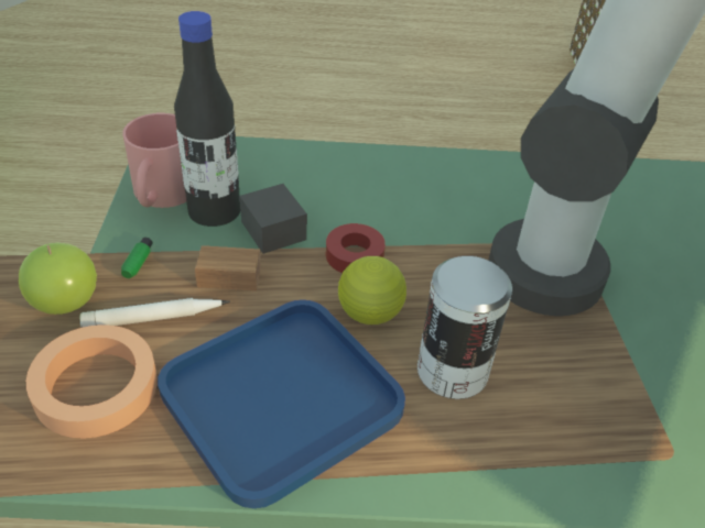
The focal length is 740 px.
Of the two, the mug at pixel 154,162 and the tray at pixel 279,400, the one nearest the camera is the tray.
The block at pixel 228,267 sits 74.1 centimeters from the camera.
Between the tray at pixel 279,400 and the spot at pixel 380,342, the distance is 11.9 centimeters.
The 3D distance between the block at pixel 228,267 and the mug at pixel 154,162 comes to 16.0 centimeters.
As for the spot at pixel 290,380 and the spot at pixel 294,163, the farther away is the spot at pixel 294,163.
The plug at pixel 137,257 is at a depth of 76.3 centimeters.
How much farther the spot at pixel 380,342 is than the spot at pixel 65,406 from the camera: 9.9 centimeters.
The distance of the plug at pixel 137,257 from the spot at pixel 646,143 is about 237.9 centimeters.
